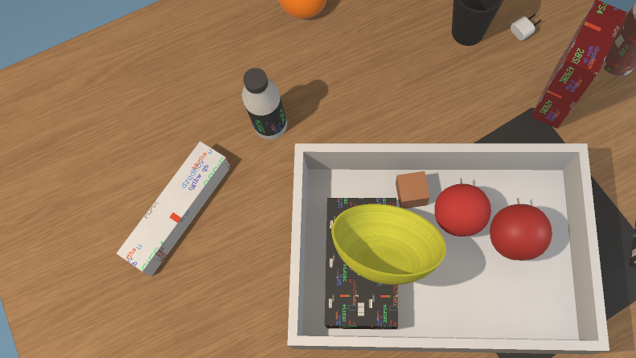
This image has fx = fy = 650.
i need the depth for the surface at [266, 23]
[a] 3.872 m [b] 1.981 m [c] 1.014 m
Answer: [c] 1.014 m
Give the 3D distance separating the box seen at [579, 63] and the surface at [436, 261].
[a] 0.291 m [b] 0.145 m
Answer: [a] 0.291 m
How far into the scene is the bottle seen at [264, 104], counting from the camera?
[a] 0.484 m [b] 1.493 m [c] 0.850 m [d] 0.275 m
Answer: [c] 0.850 m
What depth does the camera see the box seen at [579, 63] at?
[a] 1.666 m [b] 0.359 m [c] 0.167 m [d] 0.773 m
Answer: [d] 0.773 m
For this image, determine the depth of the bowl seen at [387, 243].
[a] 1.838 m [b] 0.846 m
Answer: [b] 0.846 m
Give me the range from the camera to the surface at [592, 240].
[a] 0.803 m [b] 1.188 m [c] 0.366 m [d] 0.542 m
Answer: [a] 0.803 m
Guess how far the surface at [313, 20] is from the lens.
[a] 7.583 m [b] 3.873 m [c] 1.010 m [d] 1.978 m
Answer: [c] 1.010 m
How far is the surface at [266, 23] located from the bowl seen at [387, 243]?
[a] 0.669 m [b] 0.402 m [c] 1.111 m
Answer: [b] 0.402 m
